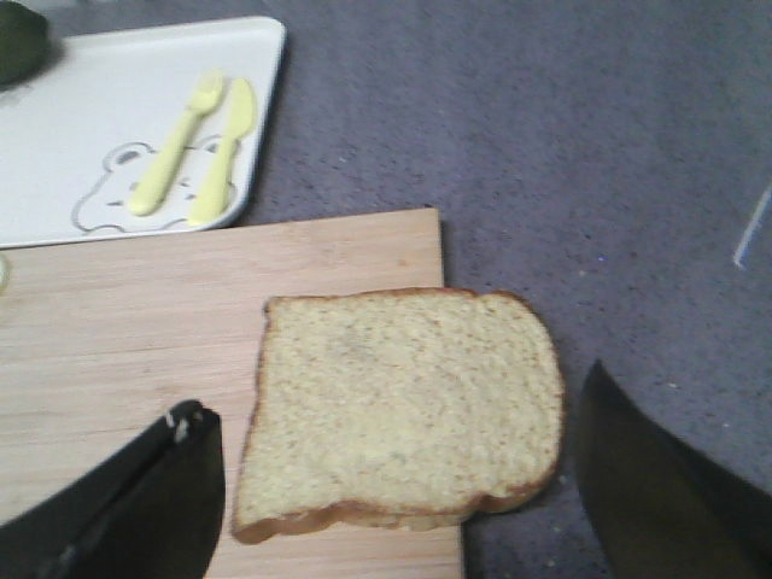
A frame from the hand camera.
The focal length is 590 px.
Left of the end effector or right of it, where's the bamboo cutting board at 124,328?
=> left
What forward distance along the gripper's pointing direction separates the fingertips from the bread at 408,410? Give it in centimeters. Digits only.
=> 13.2
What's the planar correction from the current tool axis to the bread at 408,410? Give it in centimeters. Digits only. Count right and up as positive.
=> [0.8, -8.0]
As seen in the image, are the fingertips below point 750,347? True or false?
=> True.
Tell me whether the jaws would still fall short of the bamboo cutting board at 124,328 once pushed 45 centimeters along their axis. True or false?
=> False.
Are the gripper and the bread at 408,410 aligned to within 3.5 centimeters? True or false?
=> False.
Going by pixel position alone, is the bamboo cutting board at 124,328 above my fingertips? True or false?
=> True.
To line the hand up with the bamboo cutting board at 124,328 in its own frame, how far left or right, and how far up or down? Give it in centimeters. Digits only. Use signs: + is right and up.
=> [-14.8, -7.4]
